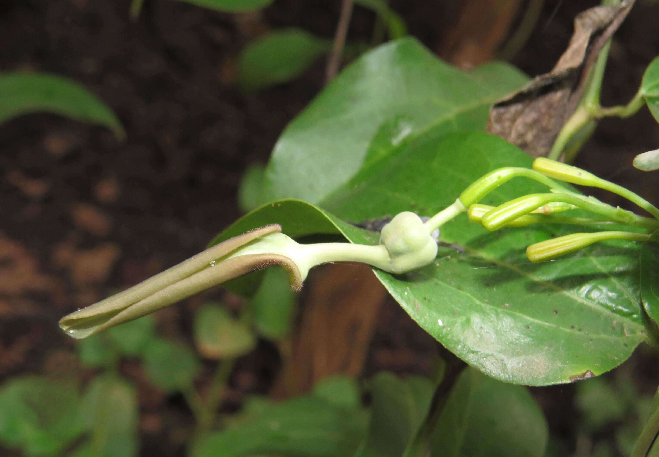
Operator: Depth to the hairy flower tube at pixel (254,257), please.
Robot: ~6.2 cm
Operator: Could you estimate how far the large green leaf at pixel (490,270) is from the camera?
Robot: ~7.0 cm
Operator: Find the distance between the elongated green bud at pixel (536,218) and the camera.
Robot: ~6.6 cm
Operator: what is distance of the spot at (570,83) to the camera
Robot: ~8.7 cm
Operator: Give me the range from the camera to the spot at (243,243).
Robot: ~6.2 cm
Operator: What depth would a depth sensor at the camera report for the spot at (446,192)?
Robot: ~7.5 cm
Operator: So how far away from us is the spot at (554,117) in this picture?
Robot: ~8.8 cm
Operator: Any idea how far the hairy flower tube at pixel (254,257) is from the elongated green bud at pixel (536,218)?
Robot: ~3.1 cm
